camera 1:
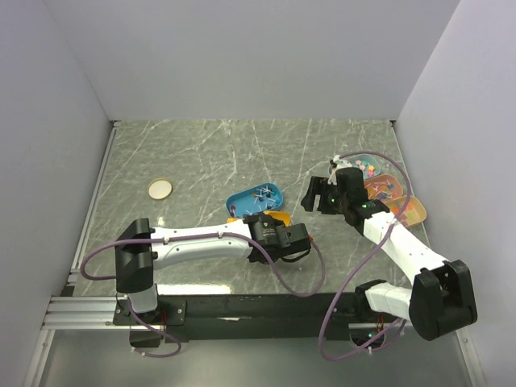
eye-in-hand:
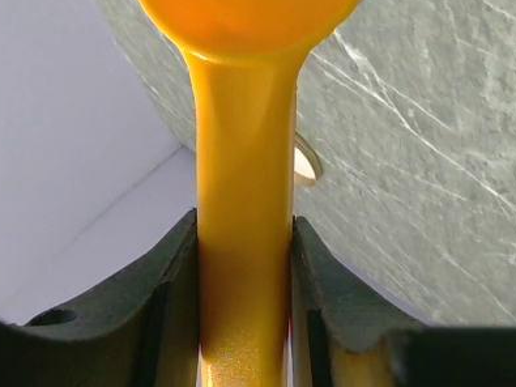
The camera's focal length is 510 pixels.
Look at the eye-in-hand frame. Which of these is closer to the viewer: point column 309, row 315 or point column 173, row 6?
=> point column 309, row 315
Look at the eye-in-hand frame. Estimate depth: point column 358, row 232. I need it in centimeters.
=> 58.1 centimetres
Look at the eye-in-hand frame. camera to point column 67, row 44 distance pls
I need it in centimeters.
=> 67.7 centimetres
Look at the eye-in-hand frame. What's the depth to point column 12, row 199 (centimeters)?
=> 75.1 centimetres
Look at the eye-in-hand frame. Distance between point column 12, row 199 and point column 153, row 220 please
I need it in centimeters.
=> 22.1 centimetres
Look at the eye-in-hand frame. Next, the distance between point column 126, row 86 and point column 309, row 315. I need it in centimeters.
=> 75.9 centimetres
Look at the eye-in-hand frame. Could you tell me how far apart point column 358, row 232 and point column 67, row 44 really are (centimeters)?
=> 45.2 centimetres
